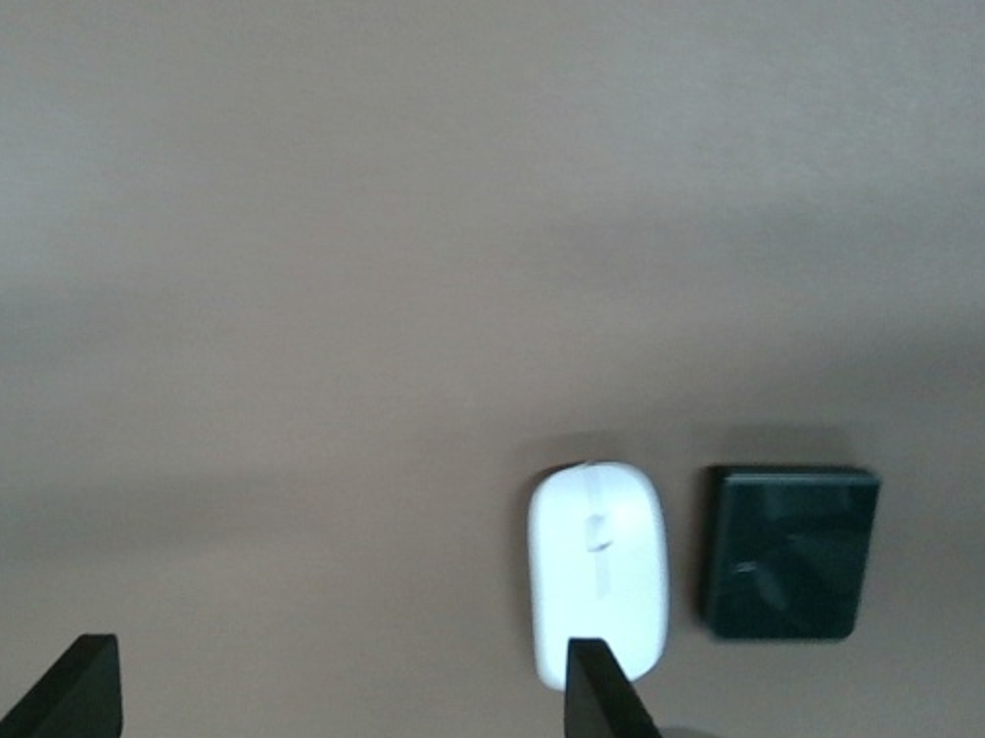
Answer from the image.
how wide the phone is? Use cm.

The phone: about 7.8 cm.

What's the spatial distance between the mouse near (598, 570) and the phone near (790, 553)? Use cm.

They're about 9.4 cm apart.

